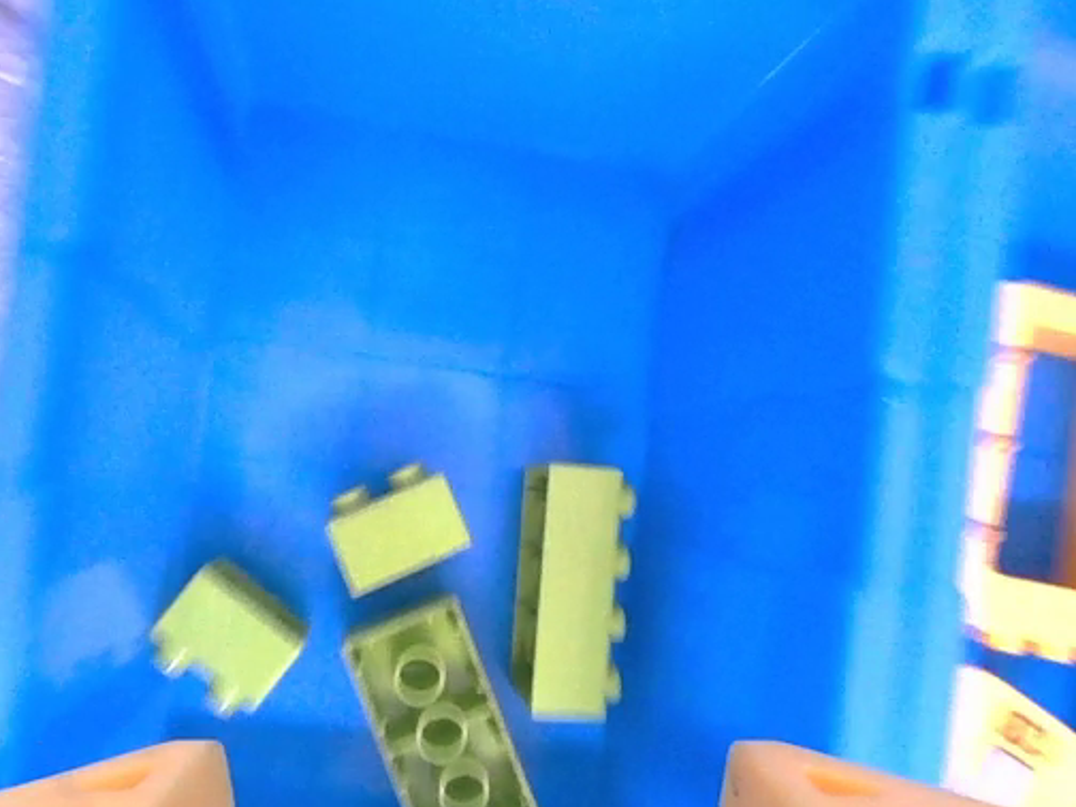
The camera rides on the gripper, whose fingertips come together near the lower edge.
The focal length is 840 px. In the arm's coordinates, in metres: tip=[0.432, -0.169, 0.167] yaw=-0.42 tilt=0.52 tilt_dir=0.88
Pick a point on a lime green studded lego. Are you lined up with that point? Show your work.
Lime green studded lego: pixel (417, 669)
Spot straight below the gripper: (401, 633)
Gap right in the image ≈ 0.004 m
Gap up in the image ≈ -0.010 m
Image right, in the arm's axes = (cos(yaw), sin(yaw)) = (cos(-0.42), sin(-0.42)) = (0.913, -0.408)
Image up, in the arm's axes = (-sin(yaw), cos(yaw)) = (0.408, 0.913)
Move = gap right × image right + gap up × image up = 0.004 × (0.913, -0.408) + (-0.010) × (0.408, 0.913) = (0.000, -0.011) m
New position = tip + move = (0.432, -0.169) + (0.000, -0.011) = (0.432, -0.180) m
Distance to move = √(0.000² + (-0.011)²) = 0.011 m
Lined up (within 0.02 m)? 0.011 < 0.02, so yes
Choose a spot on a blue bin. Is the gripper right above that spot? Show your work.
Blue bin: pixel (669, 220)
Spot straight below the gripper: (401, 633)
Gap right in the image ≈ 0.078 m
Gap up in the image ≈ 0.116 m
Image right, in the arm's axes = (cos(yaw), sin(yaw)) = (cos(-0.42), sin(-0.42)) = (0.913, -0.408)
Image up, in the arm's axes = (-sin(yaw), cos(yaw)) = (0.408, 0.913)
Move = gap right × image right + gap up × image up = 0.078 × (0.913, -0.408) + 0.116 × (0.408, 0.913) = (0.119, 0.074) m
New position = tip + move = (0.432, -0.169) + (0.119, 0.074) = (0.551, -0.095) m
Distance to move = √(0.119² + 0.074²) = 0.140 m
Lined up (within 0.02 m)? 0.140 ≥ 0.02, so no
